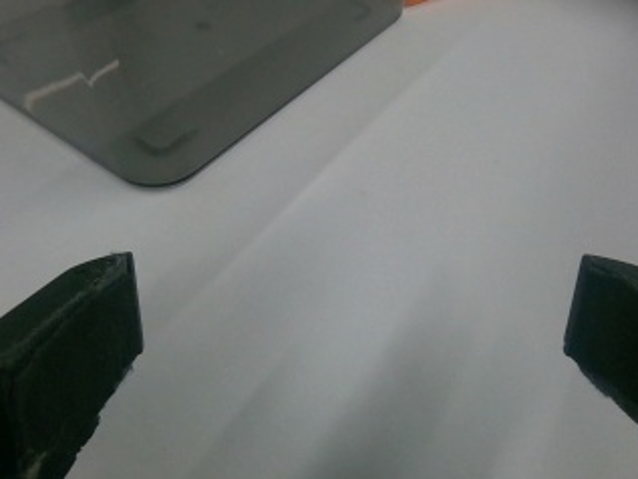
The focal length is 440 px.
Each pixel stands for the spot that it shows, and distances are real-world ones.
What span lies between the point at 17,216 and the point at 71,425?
141 mm

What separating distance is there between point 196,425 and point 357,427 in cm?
5.0

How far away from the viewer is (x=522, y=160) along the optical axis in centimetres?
22.2

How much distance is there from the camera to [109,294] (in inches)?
2.88

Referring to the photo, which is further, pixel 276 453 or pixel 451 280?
pixel 451 280

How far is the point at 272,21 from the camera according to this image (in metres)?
0.277

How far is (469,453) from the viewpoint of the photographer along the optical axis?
0.136 metres

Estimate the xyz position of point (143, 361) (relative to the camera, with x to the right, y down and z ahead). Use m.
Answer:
(-0.058, 0.040, 0.143)

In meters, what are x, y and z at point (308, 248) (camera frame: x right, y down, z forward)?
(-0.004, 0.004, 0.176)

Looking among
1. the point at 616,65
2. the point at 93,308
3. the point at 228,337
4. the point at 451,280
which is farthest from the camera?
the point at 616,65

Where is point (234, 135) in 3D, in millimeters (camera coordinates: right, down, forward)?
(-40, -49, 206)

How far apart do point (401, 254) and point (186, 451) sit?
105mm

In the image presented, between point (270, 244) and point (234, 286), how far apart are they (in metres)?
0.023

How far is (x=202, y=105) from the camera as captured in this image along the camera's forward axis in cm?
21.8

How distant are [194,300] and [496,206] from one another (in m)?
0.138

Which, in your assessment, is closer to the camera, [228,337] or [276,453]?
[276,453]

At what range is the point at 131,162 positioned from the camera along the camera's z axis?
190 millimetres

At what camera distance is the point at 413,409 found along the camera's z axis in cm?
14.3

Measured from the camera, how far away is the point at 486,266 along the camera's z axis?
0.590ft

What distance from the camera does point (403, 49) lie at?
272 mm

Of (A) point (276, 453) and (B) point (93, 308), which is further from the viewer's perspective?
(A) point (276, 453)

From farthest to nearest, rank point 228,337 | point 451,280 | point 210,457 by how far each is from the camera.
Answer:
point 451,280
point 228,337
point 210,457
